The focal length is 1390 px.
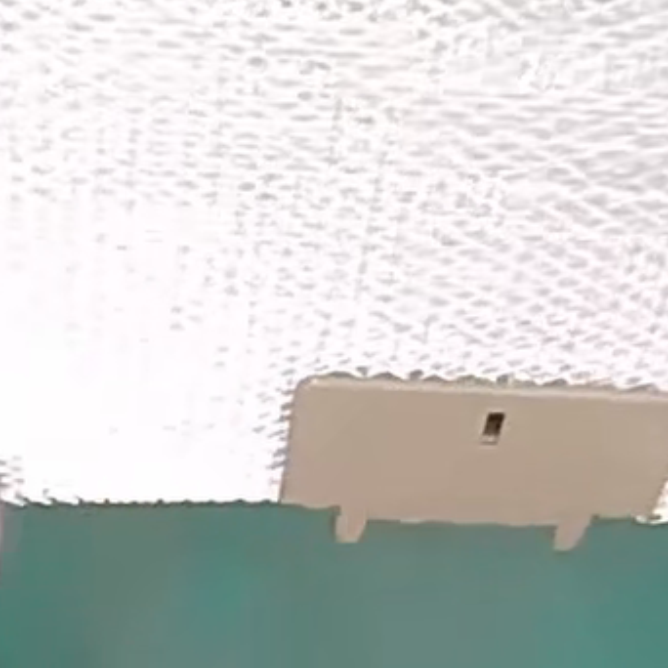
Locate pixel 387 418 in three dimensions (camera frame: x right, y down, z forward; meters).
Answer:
(0.011, 0.018, 0.296)

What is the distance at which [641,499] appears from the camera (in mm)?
320

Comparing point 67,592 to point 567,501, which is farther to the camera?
point 67,592

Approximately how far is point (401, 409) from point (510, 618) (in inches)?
15.57

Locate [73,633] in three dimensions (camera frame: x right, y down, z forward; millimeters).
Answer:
(-116, 133, 607)

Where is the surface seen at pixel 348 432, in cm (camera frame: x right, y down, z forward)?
(0.3, 2.1, 29.8)

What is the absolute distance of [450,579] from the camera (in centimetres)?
66.2

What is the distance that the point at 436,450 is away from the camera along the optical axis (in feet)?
1.001

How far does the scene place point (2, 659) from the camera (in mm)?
594

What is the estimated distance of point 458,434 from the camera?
30.1 centimetres

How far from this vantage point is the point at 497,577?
26.32 inches

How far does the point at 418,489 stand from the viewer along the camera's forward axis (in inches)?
12.39

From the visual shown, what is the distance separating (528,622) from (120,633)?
0.197m

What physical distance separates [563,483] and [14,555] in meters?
0.352

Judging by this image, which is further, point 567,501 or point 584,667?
point 584,667

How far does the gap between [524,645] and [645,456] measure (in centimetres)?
37.3

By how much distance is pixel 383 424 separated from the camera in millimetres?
298

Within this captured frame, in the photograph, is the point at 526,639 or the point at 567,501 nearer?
the point at 567,501

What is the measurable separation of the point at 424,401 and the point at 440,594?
0.381 metres

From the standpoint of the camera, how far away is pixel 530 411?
29.7cm

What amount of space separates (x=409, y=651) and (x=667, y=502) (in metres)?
0.345
